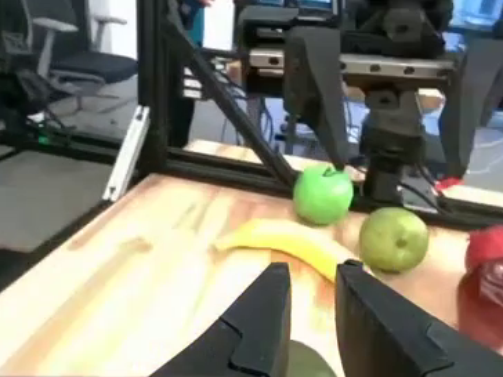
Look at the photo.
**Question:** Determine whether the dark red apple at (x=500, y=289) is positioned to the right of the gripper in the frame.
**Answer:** Yes

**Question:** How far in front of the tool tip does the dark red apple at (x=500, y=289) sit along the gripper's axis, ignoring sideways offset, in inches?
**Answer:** 9.8 in

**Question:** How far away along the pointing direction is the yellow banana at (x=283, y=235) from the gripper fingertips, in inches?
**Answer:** 15.9 in

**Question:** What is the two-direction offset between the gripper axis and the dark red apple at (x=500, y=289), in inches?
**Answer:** 7.3 in to the right; 5.9 in down

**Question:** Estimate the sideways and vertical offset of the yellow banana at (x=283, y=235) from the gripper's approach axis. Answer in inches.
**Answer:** 0.2 in to the left; 6.6 in down

